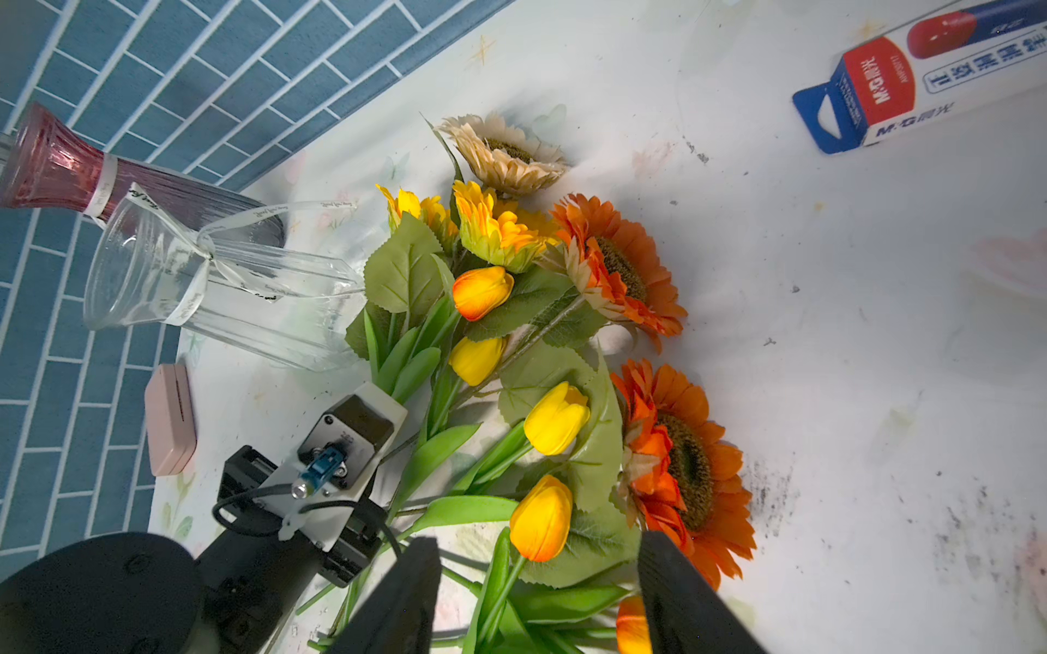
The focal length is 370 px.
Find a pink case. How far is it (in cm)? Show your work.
Position in the image: (169, 405)
Endpoints: (163, 364), (176, 473)
Size in the image = sqrt((176 - 163)^2 + (473 - 364)^2) = 110 px
Real size ≈ 16.0 cm
Depth = focal length * real size / size in the image = 370 * 16.0 / 110 = 53.8 cm
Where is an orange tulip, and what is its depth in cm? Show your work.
Position in the image: (481, 289)
Endpoints: (456, 307), (506, 272)
Size in the image = sqrt((506 - 456)^2 + (307 - 272)^2) = 61 px
Real size ≈ 4.1 cm
Depth = focal length * real size / size in the image = 370 * 4.1 / 61 = 24.9 cm
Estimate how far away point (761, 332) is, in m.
0.217
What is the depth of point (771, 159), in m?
0.230
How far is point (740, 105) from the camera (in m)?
0.246
